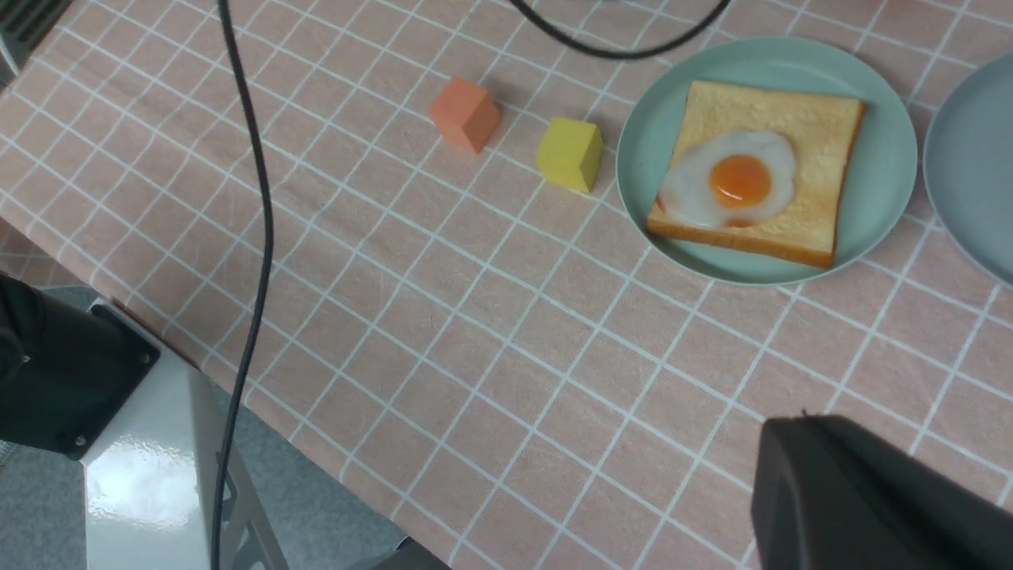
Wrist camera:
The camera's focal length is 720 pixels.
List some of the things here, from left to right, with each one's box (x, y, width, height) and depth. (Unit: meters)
1. orange block: [429, 76, 73, 78], 0.520 m
2. yellow block: [537, 117, 66, 75], 0.490 m
3. green plate: [616, 36, 302, 250], 0.461 m
4. bread slice: [647, 80, 219, 188], 0.461 m
5. fried egg: [658, 130, 138, 99], 0.457 m
6. gray plate: [923, 53, 90, 231], 0.454 m

